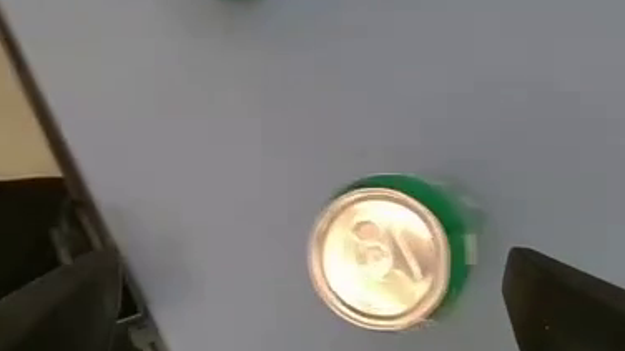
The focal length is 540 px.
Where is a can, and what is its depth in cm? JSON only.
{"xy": [391, 242], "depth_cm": 19.3}
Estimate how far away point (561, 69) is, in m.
0.281
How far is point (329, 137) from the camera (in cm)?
33.6
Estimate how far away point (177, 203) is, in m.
0.383
